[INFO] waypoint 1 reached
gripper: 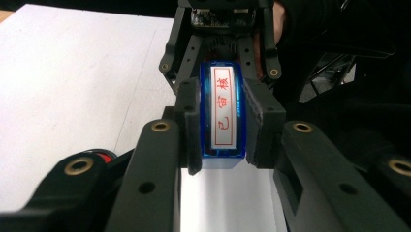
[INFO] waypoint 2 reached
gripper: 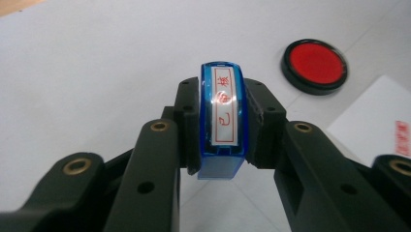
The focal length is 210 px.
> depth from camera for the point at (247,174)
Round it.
17 cm.
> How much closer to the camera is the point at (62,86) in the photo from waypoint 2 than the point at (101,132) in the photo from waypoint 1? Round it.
7 cm.
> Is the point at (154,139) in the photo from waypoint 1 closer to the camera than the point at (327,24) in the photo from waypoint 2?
Yes.
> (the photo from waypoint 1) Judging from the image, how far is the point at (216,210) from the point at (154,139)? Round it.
18 cm.
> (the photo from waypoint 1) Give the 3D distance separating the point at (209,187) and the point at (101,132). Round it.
16 cm.
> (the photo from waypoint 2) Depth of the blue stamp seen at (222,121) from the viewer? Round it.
9 cm.
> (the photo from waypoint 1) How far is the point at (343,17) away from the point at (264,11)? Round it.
23 cm.
